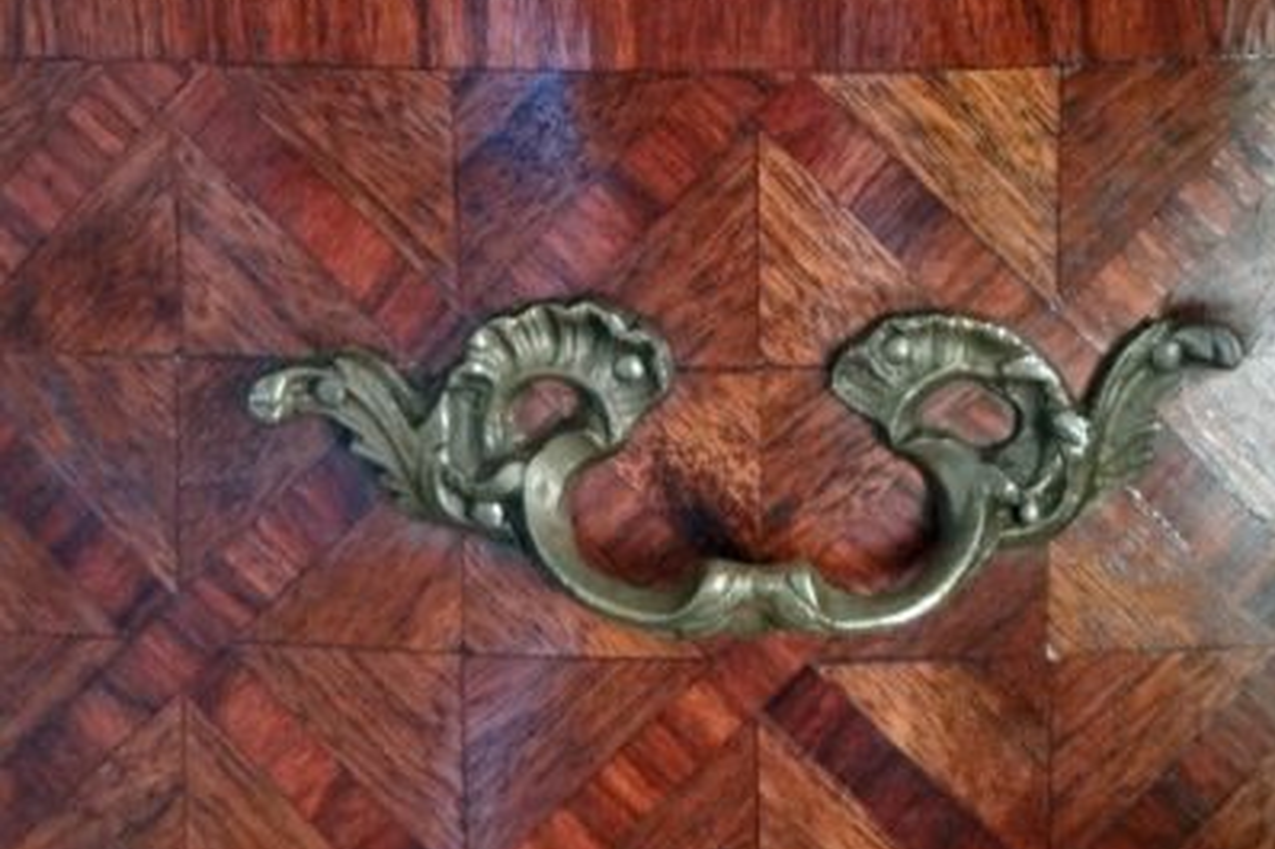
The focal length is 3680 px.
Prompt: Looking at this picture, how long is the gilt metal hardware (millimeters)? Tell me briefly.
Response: Estimated 139 mm.

